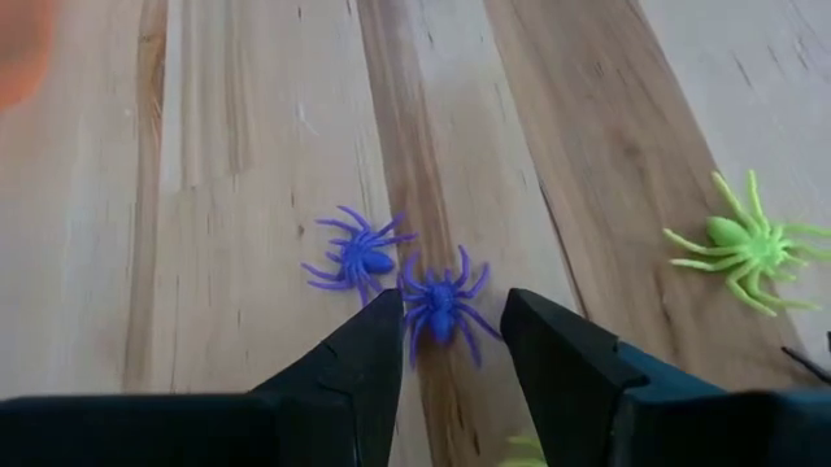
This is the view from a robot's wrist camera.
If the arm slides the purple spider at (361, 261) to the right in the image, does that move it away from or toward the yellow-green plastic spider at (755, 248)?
toward
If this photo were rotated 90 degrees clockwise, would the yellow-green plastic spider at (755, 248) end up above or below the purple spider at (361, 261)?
below
